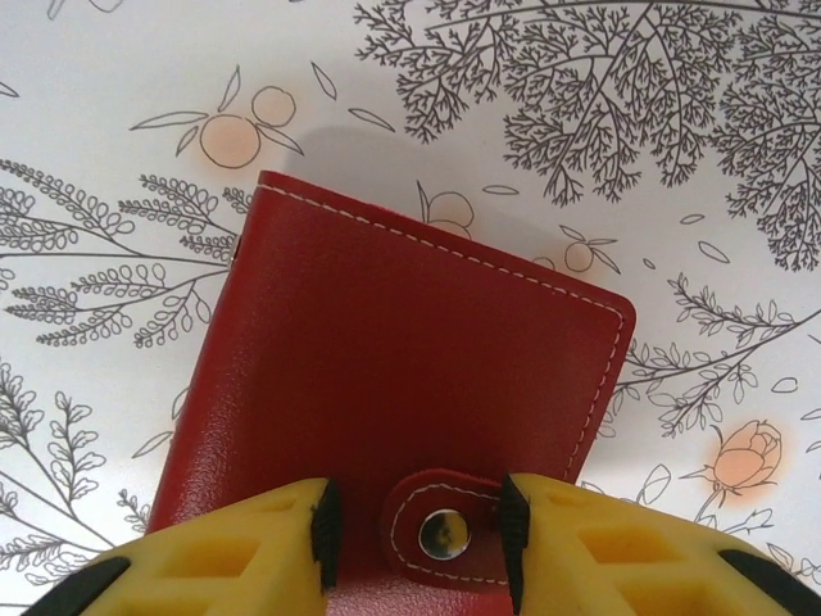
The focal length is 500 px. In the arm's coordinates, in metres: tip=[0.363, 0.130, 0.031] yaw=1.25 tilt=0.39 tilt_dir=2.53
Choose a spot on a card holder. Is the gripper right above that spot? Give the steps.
Card holder: pixel (398, 385)
Spot straight below the gripper: (420, 498)
Gap right in the picture ≈ -0.004 m
Gap up in the picture ≈ 0.021 m
Picture right, in the arm's axes = (cos(yaw), sin(yaw)) = (cos(1.25), sin(1.25)) = (0.315, 0.949)
Picture up, in the arm's axes = (-sin(yaw), cos(yaw)) = (-0.949, 0.315)
Move = gap right × picture right + gap up × picture up = -0.004 × (0.315, 0.949) + 0.021 × (-0.949, 0.315) = (-0.021, 0.003) m
Target = tip + move = (0.363, 0.130) + (-0.021, 0.003) = (0.342, 0.133) m
Length of the move = √((-0.021)² + 0.003²) = 0.021 m
Lined up (within 0.02 m)? 0.021 ≥ 0.02, so no
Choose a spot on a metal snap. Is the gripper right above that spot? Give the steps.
Metal snap: pixel (443, 534)
Spot straight below the gripper: (420, 498)
Gap right in the picture ≈ 0.004 m
Gap up in the picture ≈ -0.007 m
Picture right, in the arm's axes = (cos(yaw), sin(yaw)) = (cos(1.25), sin(1.25)) = (0.315, 0.949)
Picture up, in the arm's axes = (-sin(yaw), cos(yaw)) = (-0.949, 0.315)
Move = gap right × picture right + gap up × picture up = 0.004 × (0.315, 0.949) + (-0.007) × (-0.949, 0.315) = (0.008, 0.002) m
Target = tip + move = (0.363, 0.130) + (0.008, 0.002) = (0.371, 0.132) m
Length of the move = √(0.008² + 0.002²) = 0.008 m
Lined up (within 0.02 m)? 0.008 < 0.02, so yes
